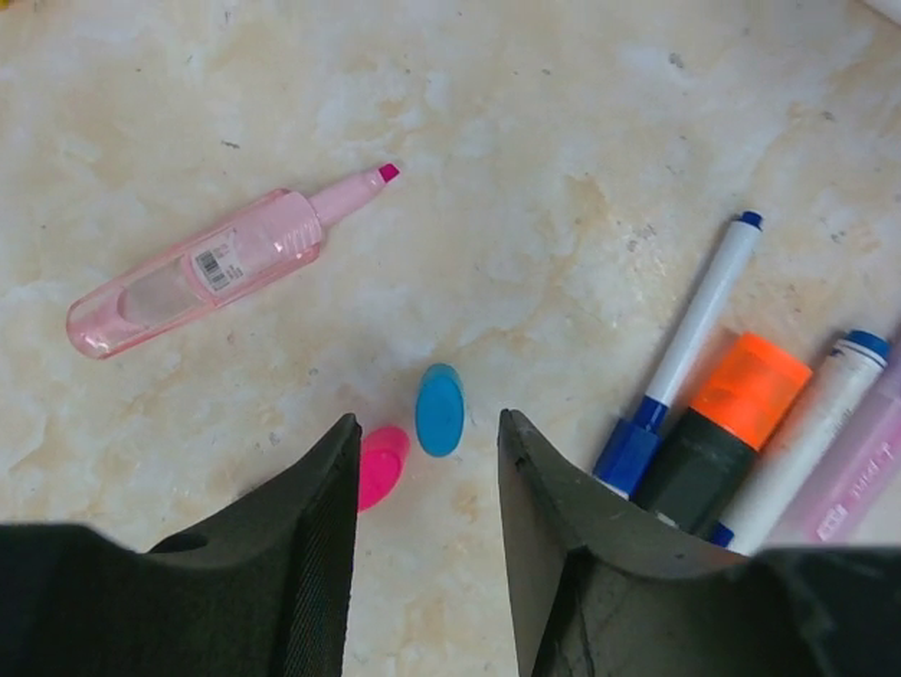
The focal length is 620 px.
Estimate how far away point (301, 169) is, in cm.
21.9
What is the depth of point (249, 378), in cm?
22.4
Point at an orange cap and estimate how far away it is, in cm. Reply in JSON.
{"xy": [747, 395], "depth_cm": 20.3}
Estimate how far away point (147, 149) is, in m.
0.219
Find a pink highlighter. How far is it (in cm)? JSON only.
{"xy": [264, 241], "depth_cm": 20.7}
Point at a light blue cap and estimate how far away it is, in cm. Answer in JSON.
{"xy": [442, 402], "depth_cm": 19.3}
